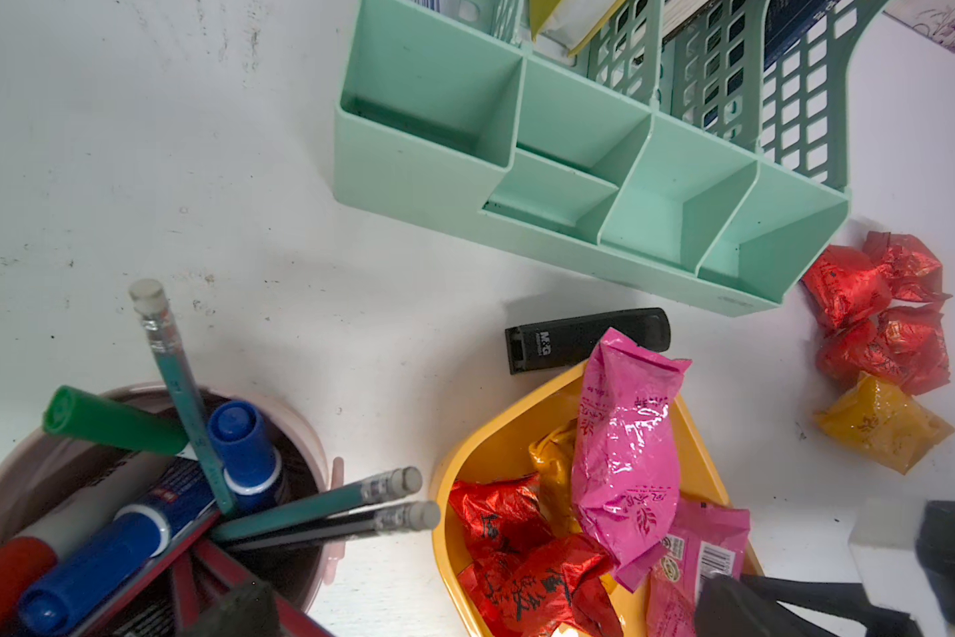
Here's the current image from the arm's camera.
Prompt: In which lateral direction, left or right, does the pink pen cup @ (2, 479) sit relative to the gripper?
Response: left

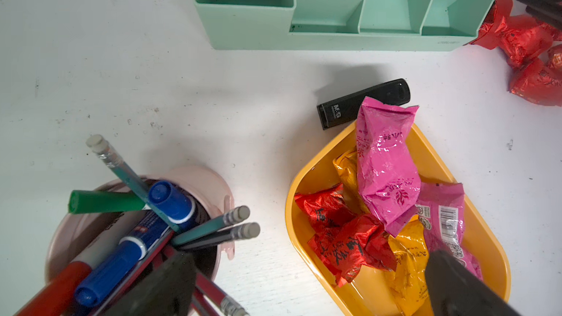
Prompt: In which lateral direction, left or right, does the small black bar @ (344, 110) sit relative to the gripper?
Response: right

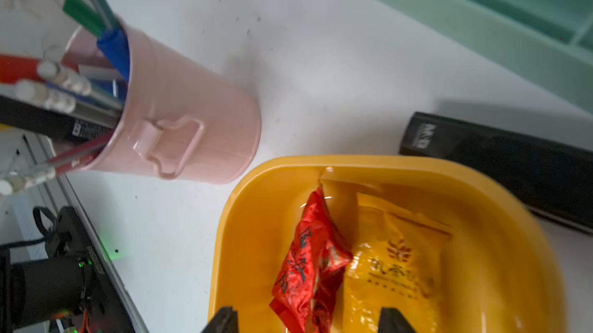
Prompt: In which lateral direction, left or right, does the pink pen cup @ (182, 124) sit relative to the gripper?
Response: left

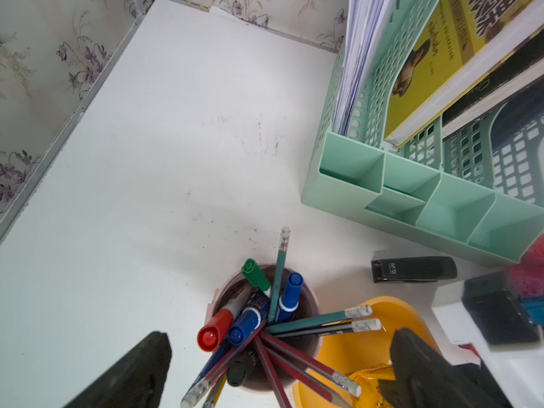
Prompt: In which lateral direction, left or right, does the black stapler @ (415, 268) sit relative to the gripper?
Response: right

